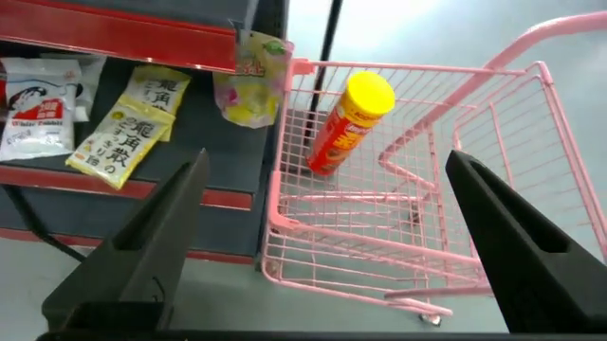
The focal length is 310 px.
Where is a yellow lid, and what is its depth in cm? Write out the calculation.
Pixel: (370, 90)
Endpoints: (357, 73), (385, 113)
Size in pixels = √((385 − 357)² + (113 − 73)²) = 49 px
Real size ≈ 6.8 cm
Depth = focal length × real size ÷ size in pixels = 310 × 6.8 ÷ 49 = 43.0 cm
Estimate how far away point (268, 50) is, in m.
0.594
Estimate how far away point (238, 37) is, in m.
0.283
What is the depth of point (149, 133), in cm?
65.4
